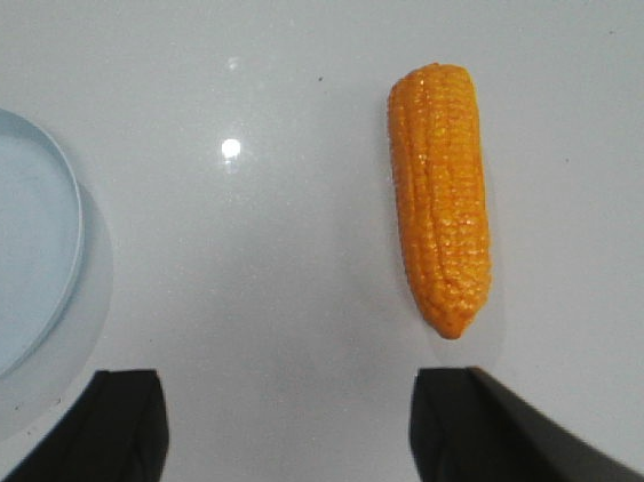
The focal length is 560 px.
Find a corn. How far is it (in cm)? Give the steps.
Location: (431, 105)
Endpoints: (428, 65), (452, 339)
Apparent size = √((452 − 428)² + (339 − 65)²) = 275 px
Real size ≈ 13.3 cm
Distance = focal length × real size / apparent size = 560 × 13.3 / 275 = 27.1 cm
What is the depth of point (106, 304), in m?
0.307
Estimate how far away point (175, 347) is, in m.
0.294
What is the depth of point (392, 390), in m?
0.273
